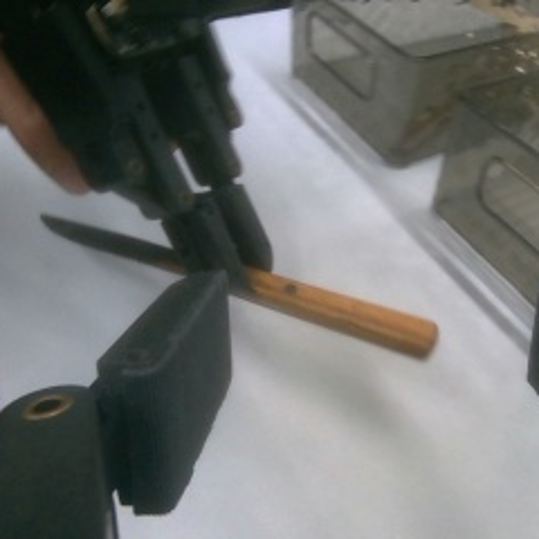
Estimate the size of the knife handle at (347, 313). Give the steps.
Real span ≈ 7.8 cm
Edge pixels: (253, 282), (434, 342)
Apparent span = √((434 - 253)² + (342 - 282)²) = 191 px
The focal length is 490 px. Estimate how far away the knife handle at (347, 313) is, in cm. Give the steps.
Depth = focal length · real span / apparent span = 490 · 7.8 / 191 = 20.0 cm
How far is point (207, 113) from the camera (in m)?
0.20
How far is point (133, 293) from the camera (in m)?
0.25
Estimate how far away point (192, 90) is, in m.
0.19
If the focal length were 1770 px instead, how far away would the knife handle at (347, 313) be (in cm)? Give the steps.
Depth = focal length · real span / apparent span = 1770 · 7.8 / 191 = 72.3 cm
